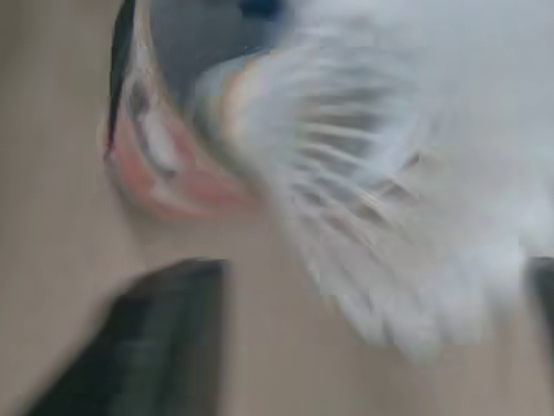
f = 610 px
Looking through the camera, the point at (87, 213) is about 252 millimetres away.
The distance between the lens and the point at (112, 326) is 71 millimetres.
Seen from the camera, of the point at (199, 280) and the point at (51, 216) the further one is the point at (51, 216).
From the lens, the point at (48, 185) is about 251 millimetres away.
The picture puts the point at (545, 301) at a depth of 99 millimetres.
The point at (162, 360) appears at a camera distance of 67 millimetres.
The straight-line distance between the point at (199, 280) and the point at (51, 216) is 175 millimetres.
